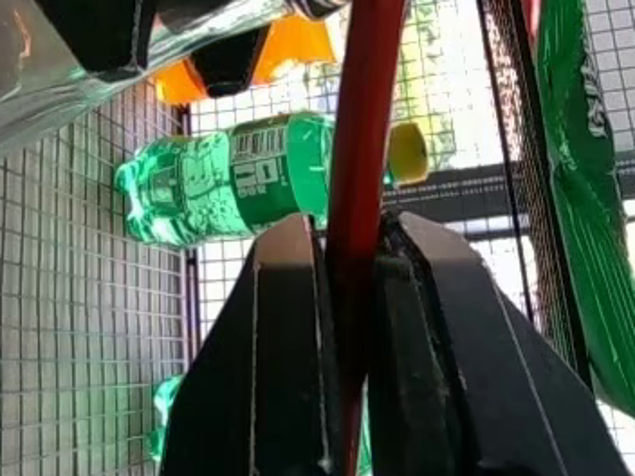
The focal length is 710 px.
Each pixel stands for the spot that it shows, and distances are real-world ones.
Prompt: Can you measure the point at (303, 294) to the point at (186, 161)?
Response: about 11.2 inches

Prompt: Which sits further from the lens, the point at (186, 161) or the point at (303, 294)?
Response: the point at (186, 161)

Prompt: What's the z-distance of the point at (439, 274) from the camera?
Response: about 3.0 inches

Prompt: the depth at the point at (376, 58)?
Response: about 2.8 inches

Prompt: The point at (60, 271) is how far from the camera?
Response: about 12.2 inches

